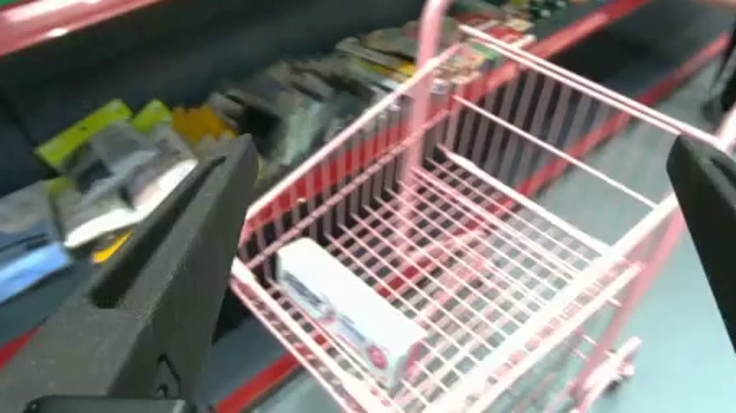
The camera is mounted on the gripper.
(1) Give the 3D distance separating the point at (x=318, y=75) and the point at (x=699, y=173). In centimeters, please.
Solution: Roughly 99.5 centimeters.
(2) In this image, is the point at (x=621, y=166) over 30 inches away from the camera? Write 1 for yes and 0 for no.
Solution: 1
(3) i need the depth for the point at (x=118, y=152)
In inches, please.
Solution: Roughly 36.4 inches.
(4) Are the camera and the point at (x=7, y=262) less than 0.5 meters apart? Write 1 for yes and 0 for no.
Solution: 0
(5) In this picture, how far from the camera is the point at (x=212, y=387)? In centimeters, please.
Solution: Roughly 112.7 centimeters.
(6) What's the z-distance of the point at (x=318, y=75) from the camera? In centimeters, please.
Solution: Roughly 107.0 centimeters.
